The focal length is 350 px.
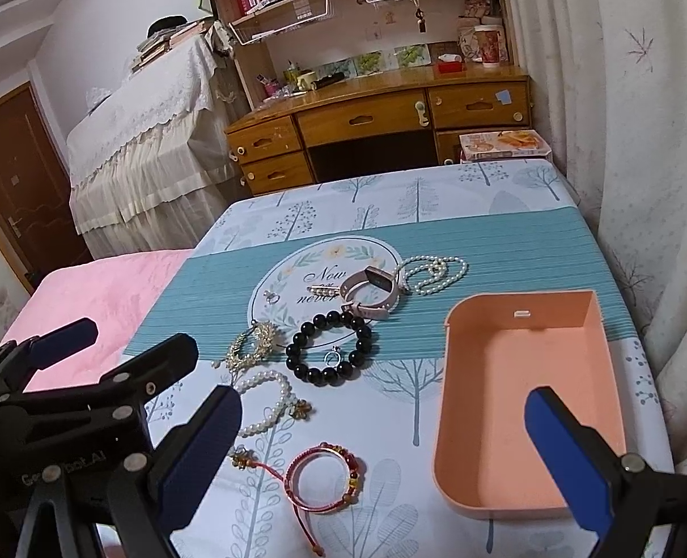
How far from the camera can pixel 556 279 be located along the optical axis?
0.32 meters

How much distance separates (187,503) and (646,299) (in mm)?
593

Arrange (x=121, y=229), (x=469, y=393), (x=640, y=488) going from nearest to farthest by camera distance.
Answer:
1. (x=640, y=488)
2. (x=469, y=393)
3. (x=121, y=229)

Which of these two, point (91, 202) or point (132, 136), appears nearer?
point (132, 136)

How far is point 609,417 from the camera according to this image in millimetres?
176

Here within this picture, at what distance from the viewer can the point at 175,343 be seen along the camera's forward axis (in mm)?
141

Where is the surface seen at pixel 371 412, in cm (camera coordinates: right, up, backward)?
(2.2, -11.4, -28.1)

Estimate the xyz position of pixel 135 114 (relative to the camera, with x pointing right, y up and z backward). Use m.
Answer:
(-1.130, 0.865, -1.447)

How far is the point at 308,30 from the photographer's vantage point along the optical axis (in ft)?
4.59

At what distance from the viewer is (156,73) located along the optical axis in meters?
1.33

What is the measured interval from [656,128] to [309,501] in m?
0.54

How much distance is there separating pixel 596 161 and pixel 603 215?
18.7cm

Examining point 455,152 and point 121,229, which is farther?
point 121,229

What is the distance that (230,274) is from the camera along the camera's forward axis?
0.53 metres

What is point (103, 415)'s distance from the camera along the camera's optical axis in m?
0.08

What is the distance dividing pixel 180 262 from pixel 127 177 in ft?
3.44

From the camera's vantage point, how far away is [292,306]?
422 mm

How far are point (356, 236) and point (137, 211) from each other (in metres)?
1.64

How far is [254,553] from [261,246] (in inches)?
17.72

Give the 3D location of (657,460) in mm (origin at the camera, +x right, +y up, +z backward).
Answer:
(231, -138, -150)

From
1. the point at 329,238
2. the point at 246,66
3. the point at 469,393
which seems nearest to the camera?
the point at 469,393

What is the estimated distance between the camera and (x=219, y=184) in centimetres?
148.0

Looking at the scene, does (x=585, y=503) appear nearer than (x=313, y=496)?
Yes
